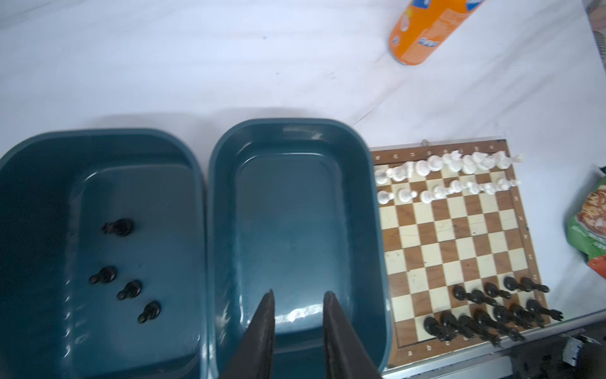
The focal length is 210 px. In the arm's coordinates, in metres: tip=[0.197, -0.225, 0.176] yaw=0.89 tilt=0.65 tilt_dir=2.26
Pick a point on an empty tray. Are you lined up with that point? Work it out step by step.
Empty tray: pixel (288, 124)
Going straight down, the gripper lands at: (276, 254)
Offset right in the image ≈ 0.006 m
Offset up in the image ≈ 0.126 m
Image right, in the arm's axes = (cos(yaw), sin(yaw)) = (cos(0.89), sin(0.89)) = (0.629, 0.777)
Image up, in the arm's axes = (-sin(yaw), cos(yaw)) = (-0.777, 0.629)
Move = offset right × image right + offset up × image up = 0.006 × (0.629, 0.777) + 0.126 × (-0.777, 0.629) = (-0.094, 0.084) m
Goal = tip + move = (0.197, -0.225) + (-0.094, 0.084) = (0.103, -0.141) m
Distance to move = √((-0.094)² + 0.084²) = 0.126 m
Lined up (within 0.02 m)? 0.126 ≥ 0.02, so no
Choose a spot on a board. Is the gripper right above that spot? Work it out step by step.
Board: pixel (459, 236)
Going straight down, the gripper lands at: (276, 254)
Offset right in the image ≈ 0.238 m
Offset up in the image ≈ 0.016 m
Image right, in the arm's axes = (cos(yaw), sin(yaw)) = (cos(0.89), sin(0.89)) = (0.629, 0.777)
Image up, in the arm's axes = (-sin(yaw), cos(yaw)) = (-0.777, 0.629)
Move = offset right × image right + offset up × image up = 0.238 × (0.629, 0.777) + 0.016 × (-0.777, 0.629) = (0.137, 0.195) m
Goal = tip + move = (0.197, -0.225) + (0.137, 0.195) = (0.334, -0.030) m
Distance to move = √(0.137² + 0.195²) = 0.238 m
Lined up (within 0.02 m)? 0.238 ≥ 0.02, so no
